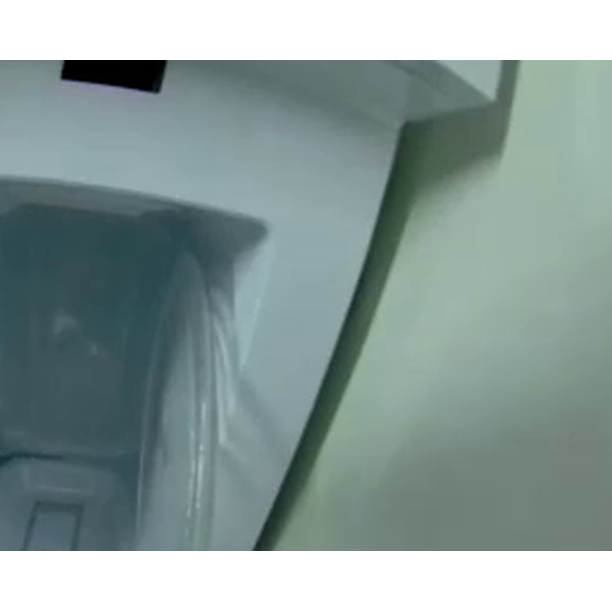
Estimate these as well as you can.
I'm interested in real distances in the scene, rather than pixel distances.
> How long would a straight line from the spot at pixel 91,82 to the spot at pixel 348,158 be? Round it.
6 centimeters
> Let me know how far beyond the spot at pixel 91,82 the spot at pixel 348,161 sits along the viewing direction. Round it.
3 centimeters
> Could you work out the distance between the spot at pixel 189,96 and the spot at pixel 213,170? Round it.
2 centimeters
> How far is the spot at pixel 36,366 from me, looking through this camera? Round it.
28 centimeters
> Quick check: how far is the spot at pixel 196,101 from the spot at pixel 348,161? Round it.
4 centimeters
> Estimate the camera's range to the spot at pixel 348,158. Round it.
10 centimeters
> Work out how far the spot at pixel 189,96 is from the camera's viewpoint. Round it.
8 centimeters
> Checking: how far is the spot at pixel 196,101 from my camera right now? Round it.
8 centimeters
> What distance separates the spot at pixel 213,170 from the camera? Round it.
9 centimeters
